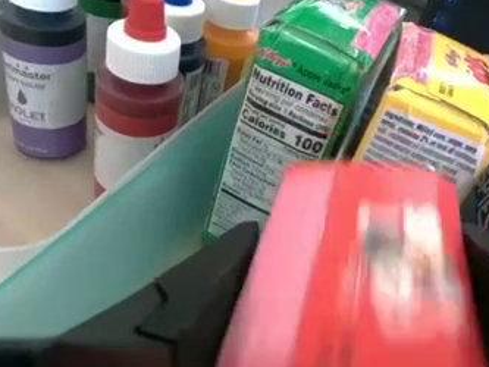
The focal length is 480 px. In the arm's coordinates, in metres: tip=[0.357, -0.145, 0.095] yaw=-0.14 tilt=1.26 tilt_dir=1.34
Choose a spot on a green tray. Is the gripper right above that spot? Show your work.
Green tray: at (137, 234)
Going straight down, the gripper lands at: (362, 243)
Gap right in the picture ~ -0.063 m
Gap up in the picture ~ 0.052 m
Picture right, in the arm's axes = (cos(yaw), sin(yaw)) = (cos(-0.14), sin(-0.14)) = (0.990, -0.140)
Picture up, in the arm's axes = (-sin(yaw), cos(yaw)) = (0.140, 0.990)
Move = gap right * picture right + gap up * picture up = -0.063 * (0.990, -0.140) + 0.052 * (0.140, 0.990) = (-0.055, 0.060) m
New position = tip + move = (0.357, -0.145) + (-0.055, 0.060) = (0.302, -0.085) m
Length of the move = sqrt((-0.055)**2 + 0.060**2) = 0.081 m
Lined up (within 0.02 m)? 0.081 >= 0.02, so no
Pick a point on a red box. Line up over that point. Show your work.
Red box: at (353, 354)
Going straight down, the gripper lands at: (362, 243)
Gap right in the picture ~ -0.010 m
Gap up in the picture ~ -0.038 m
Picture right, in the arm's axes = (cos(yaw), sin(yaw)) = (cos(-0.14), sin(-0.14)) = (0.990, -0.140)
Picture up, in the arm's axes = (-sin(yaw), cos(yaw)) = (0.140, 0.990)
Move = gap right * picture right + gap up * picture up = -0.010 * (0.990, -0.140) + (-0.038) * (0.140, 0.990) = (-0.015, -0.036) m
New position = tip + move = (0.357, -0.145) + (-0.015, -0.036) = (0.342, -0.181) m
Length of the move = sqrt((-0.015)**2 + (-0.036)**2) = 0.039 m
Lined up already (within 0.02 m)? 0.039 >= 0.02, so no
